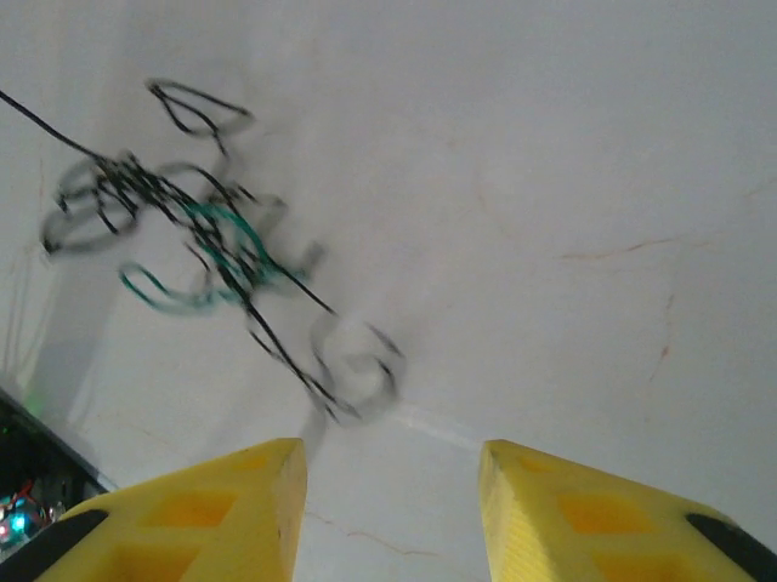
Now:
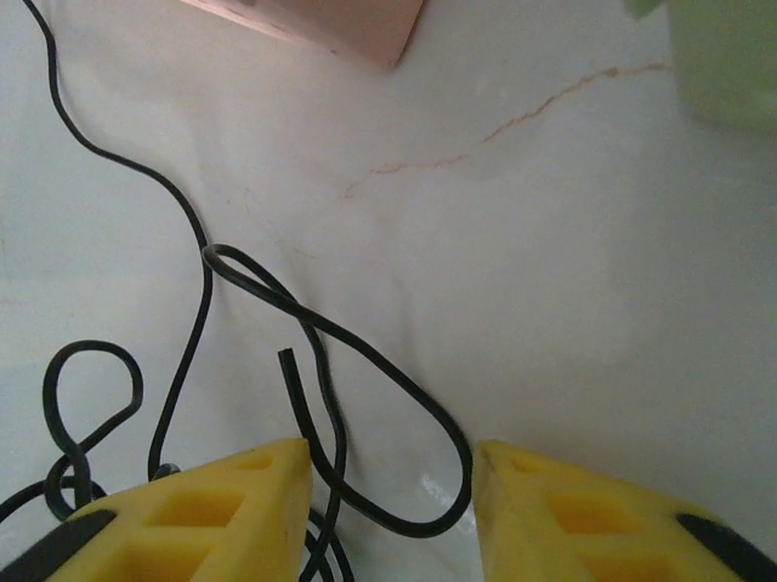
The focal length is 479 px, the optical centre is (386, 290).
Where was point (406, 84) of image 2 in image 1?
out of view
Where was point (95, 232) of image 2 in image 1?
[84, 52]
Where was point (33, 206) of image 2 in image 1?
[55, 69]
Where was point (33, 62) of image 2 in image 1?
out of view
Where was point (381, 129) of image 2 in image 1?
out of view
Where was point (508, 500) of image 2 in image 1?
on the gripper
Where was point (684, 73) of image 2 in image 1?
out of view
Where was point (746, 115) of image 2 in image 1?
out of view
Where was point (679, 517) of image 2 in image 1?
on the gripper
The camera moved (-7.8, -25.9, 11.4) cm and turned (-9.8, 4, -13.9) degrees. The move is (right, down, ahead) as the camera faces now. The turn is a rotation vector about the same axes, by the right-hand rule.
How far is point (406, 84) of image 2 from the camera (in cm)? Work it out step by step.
Same point in image 1: out of view, so can't triangulate
Depth ≈ 11.0 cm
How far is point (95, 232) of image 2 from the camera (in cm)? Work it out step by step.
Same point in image 1: (84, 52)
Lens distortion: small
Corrected for the turn = (84, 52) rotated by (9.8, -4, 13.9) degrees = (82, -162)
Shift in y = -162 − 232 = -394 px
Pixels from centre = -162 − 290 = -452 px
Depth = (focal length × move down − pixels from centre × move ahead) / shift = (479 × (-25.9) − (-452) × 11.4) / (-394) = (-12406.1 − (-5152.8)) / (-394) = -7253.3 / (-394) = 18.4 cm
